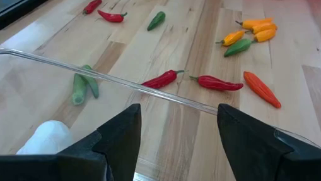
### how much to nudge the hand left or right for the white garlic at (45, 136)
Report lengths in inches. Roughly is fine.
left: 4 inches

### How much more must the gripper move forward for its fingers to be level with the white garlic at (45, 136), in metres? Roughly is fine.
0.03 metres

